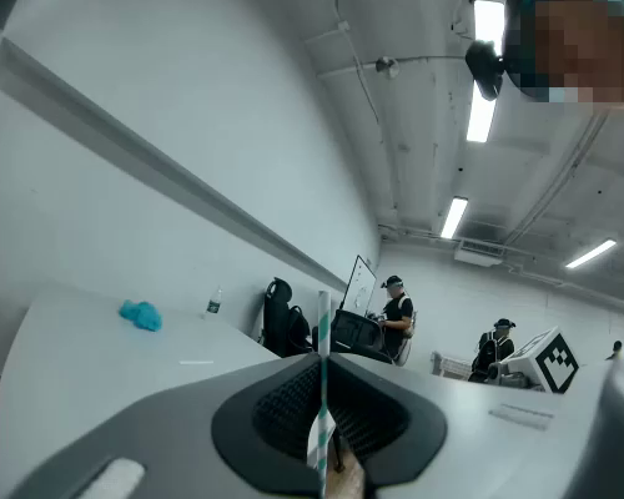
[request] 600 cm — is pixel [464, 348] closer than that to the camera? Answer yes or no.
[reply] Yes.
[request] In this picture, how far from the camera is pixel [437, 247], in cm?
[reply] It's about 415.5 cm away.
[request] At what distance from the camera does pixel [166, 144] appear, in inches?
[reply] The depth is 29.5 in.
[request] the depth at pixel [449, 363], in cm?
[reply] 243.4 cm or so.
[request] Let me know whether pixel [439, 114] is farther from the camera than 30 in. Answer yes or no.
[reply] Yes.
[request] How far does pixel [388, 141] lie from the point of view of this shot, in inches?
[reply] Pixel [388, 141] sits about 86.8 in away.
